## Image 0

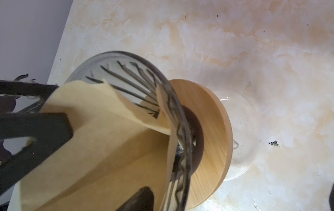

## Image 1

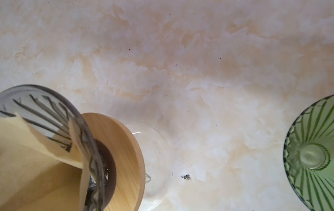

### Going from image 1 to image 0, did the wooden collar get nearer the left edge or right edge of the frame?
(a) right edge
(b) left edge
(a)

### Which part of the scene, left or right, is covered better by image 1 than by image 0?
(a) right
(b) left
(a)

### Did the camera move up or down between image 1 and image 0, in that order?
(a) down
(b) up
(a)

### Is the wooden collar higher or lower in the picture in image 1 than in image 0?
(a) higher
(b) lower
(b)

